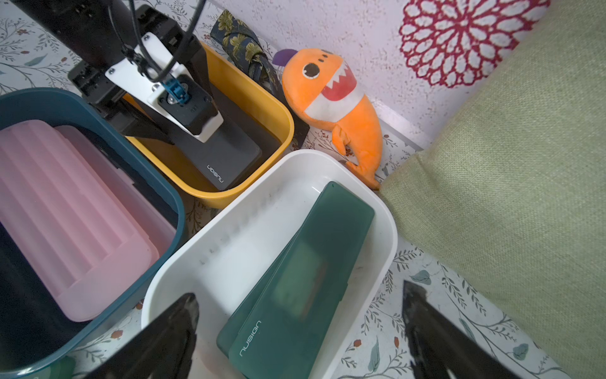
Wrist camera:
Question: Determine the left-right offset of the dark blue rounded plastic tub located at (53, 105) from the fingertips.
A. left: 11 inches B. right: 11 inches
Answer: A

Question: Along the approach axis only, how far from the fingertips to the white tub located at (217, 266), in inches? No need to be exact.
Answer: 5 inches

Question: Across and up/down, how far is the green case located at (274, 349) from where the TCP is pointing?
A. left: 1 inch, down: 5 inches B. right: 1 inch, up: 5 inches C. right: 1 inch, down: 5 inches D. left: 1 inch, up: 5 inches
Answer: A

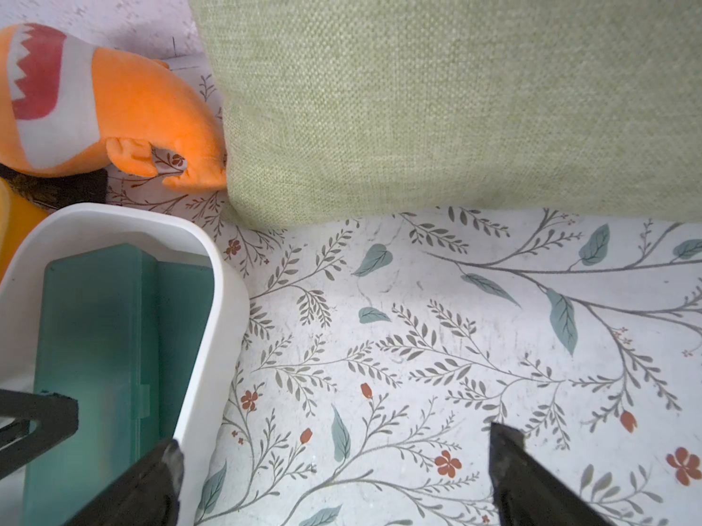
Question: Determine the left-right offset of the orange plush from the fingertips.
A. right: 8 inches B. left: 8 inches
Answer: B

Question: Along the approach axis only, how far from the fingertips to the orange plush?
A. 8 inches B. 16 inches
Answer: A

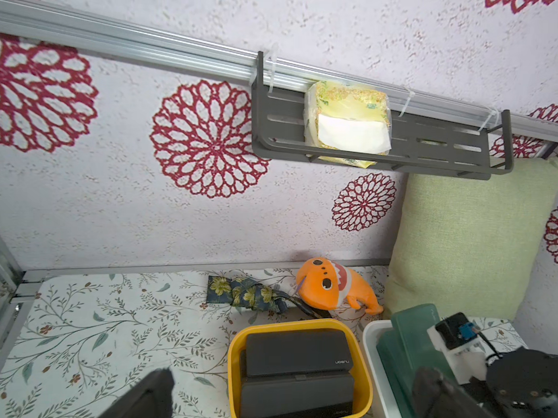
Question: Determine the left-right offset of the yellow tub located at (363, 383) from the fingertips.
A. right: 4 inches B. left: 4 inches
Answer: A

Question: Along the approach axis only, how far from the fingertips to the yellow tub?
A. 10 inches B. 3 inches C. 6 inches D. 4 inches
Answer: A

